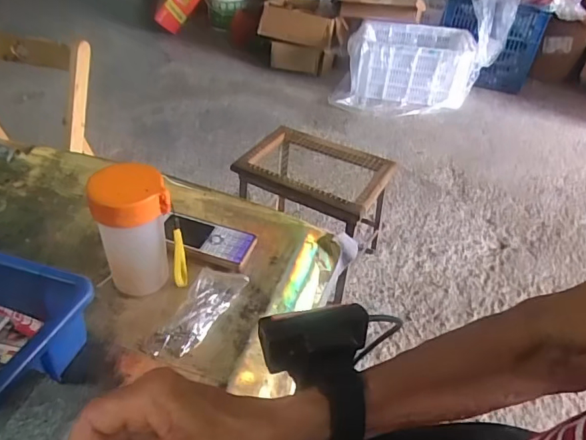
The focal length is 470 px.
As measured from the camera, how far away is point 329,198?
3.437 ft

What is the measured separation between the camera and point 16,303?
448 millimetres

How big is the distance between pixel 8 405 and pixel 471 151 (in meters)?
1.790

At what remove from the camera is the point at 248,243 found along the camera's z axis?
0.552 m

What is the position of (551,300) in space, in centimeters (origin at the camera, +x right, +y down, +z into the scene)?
(17.6, 5.5, 32.6)

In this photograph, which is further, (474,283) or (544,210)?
(544,210)

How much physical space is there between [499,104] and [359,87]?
2.243 ft

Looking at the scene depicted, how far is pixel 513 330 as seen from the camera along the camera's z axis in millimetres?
311

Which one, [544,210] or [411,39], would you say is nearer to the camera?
[544,210]

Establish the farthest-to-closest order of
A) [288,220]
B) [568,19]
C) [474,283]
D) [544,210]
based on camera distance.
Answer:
[568,19] > [544,210] > [474,283] > [288,220]

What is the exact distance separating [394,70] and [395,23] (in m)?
0.290

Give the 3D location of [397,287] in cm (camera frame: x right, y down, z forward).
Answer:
(28.3, 18.3, 127.6)

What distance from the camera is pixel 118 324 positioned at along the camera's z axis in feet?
1.535

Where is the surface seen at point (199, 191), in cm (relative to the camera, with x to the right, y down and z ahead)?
(-12.7, -3.9, 63.1)

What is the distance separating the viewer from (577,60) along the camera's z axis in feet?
7.604

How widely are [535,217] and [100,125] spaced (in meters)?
1.593

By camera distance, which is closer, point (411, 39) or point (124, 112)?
point (124, 112)

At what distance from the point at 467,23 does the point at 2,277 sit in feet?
7.662

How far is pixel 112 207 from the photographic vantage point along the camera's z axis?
410 mm

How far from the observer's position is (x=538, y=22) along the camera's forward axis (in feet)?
6.825

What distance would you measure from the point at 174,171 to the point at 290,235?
3.827 feet

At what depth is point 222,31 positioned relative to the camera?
2741mm

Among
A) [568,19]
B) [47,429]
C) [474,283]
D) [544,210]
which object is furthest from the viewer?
[568,19]
